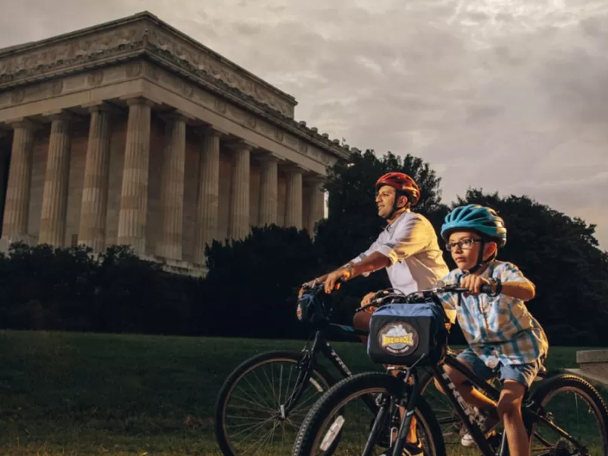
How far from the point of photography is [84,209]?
5213 centimetres

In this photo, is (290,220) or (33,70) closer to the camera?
(33,70)

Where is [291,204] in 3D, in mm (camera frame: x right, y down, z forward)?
(-949, -1863, 66175)

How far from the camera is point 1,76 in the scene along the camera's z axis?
188 feet

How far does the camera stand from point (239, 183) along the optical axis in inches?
2341

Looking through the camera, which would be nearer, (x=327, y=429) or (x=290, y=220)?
(x=327, y=429)

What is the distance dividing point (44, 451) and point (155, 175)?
163 ft

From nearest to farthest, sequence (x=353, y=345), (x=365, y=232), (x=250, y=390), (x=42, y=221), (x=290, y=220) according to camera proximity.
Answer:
1. (x=250, y=390)
2. (x=353, y=345)
3. (x=365, y=232)
4. (x=42, y=221)
5. (x=290, y=220)

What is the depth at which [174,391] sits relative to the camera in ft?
43.6

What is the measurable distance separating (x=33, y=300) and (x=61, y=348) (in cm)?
1874

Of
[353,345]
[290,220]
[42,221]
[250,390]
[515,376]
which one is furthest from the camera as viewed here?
[290,220]

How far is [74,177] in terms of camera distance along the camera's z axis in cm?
5772

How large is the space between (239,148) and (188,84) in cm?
679

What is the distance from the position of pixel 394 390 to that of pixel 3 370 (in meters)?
11.4

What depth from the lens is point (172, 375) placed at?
14591 millimetres

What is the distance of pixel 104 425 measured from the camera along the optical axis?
1078 cm

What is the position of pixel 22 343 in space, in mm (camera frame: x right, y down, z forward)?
(-5631, 2313, 17504)

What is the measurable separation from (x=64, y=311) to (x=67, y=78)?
23419 millimetres

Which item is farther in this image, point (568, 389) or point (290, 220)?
point (290, 220)

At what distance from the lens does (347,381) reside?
4293mm

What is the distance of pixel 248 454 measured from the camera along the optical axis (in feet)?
20.2

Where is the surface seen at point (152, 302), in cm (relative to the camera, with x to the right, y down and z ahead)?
(-645, 317, 3684)

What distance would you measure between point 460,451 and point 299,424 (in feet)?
8.93
